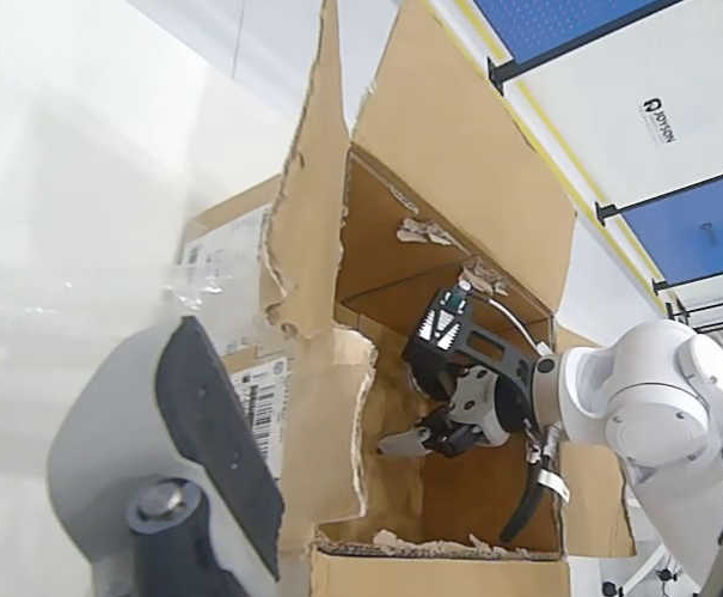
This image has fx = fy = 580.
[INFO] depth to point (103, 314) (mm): 396
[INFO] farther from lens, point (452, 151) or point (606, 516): point (606, 516)
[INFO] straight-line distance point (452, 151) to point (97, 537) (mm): 371
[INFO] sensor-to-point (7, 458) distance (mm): 337
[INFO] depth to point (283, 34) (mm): 1634
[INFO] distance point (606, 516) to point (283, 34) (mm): 1516
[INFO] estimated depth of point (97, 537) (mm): 91
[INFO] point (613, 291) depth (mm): 3589
